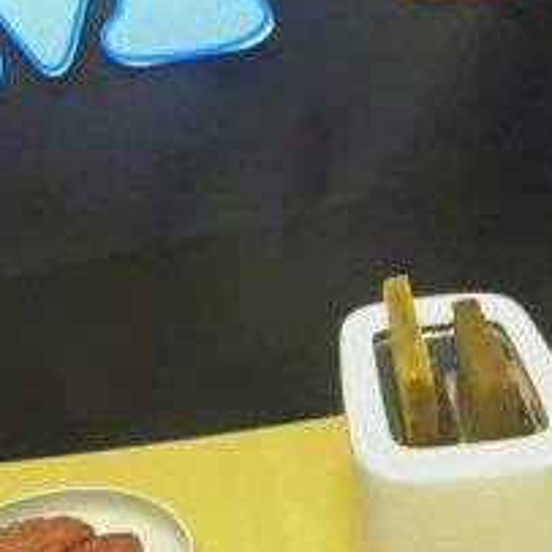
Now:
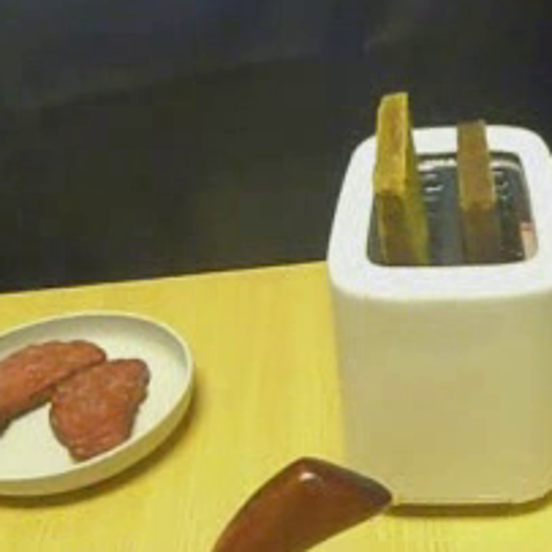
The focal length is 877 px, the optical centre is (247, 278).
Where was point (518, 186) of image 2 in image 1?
[516, 359]
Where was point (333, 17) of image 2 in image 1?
[286, 182]
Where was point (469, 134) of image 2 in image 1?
[463, 308]
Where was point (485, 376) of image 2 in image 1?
[502, 541]
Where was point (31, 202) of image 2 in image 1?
out of view
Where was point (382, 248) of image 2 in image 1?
[406, 431]
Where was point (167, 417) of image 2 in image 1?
out of view
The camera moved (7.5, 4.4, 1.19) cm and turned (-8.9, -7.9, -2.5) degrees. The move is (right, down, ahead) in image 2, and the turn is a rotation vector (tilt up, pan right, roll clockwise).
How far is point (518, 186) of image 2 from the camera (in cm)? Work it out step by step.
In image 1: (516, 359)
Lens distortion: too large to triangulate
Depth by eye ≈ 45.8 cm
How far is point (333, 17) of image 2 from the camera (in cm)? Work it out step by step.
In image 1: (286, 182)
Lens distortion: too large to triangulate
Depth by eye ≈ 76.6 cm
